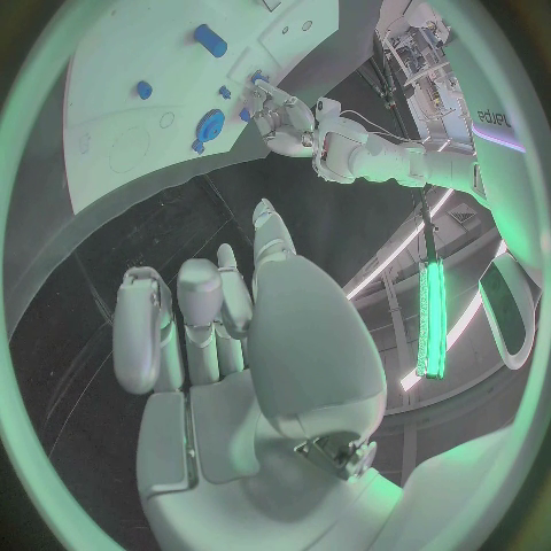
> Using depth, how far is the surface at <150, 153> from the surface at <162, 186>? Round it. Don't use digits.
Eleven centimetres
> what is distance of the surface at <377, 338> to the camera
Round it. Don't use digits.
Two hundred twenty-three centimetres
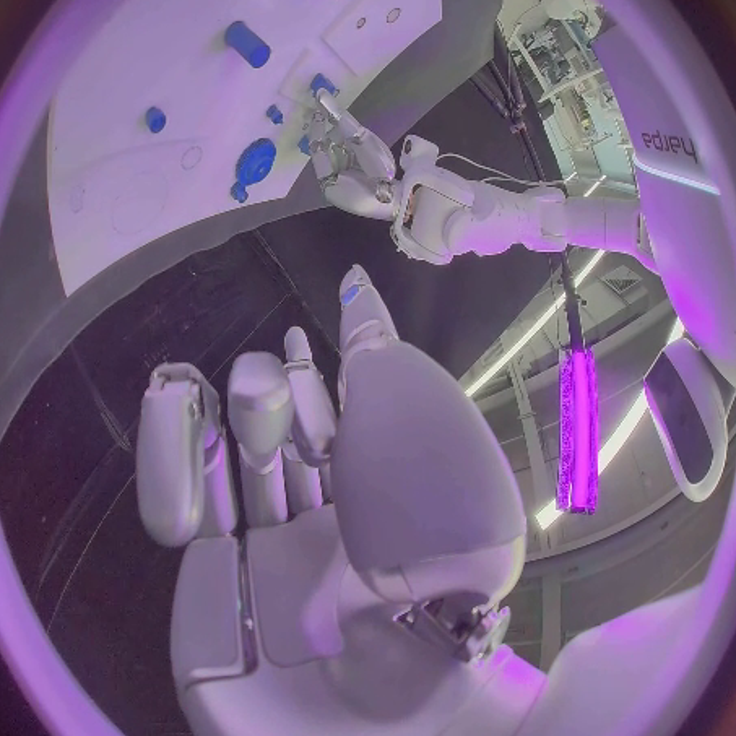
> Using depth, how far is the surface at <203, 208> from the surface at <225, 314>? Round it. Don't use digits.
Sixty centimetres
> what is distance of the surface at <275, 244> to the camera
Round it. Don't use digits.
Eighty-nine centimetres
